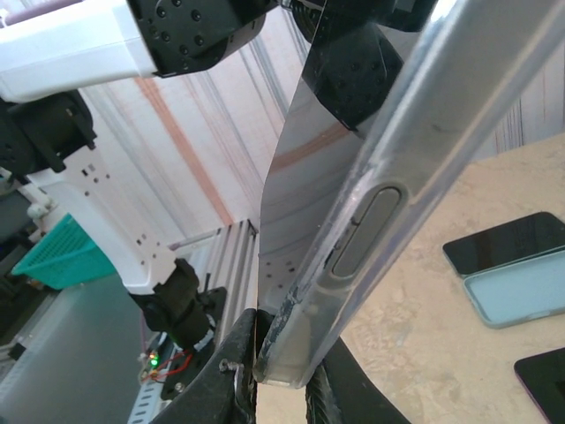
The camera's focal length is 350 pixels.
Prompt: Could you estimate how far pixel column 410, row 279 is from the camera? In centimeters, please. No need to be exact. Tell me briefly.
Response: The distance from the camera to pixel column 410, row 279 is 49 centimeters.

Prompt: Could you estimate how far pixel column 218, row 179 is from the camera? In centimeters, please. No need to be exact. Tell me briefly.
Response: The distance from the camera to pixel column 218, row 179 is 77 centimeters.

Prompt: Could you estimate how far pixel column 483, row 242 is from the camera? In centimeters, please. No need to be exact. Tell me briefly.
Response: The distance from the camera to pixel column 483, row 242 is 48 centimeters.

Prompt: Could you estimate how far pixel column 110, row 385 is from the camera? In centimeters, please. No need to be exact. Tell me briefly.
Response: The distance from the camera to pixel column 110, row 385 is 56 centimeters.

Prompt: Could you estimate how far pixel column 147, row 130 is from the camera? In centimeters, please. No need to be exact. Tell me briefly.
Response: The distance from the camera to pixel column 147, row 130 is 71 centimeters.

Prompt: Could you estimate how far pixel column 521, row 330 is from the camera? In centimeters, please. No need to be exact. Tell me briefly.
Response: The distance from the camera to pixel column 521, row 330 is 37 centimeters.

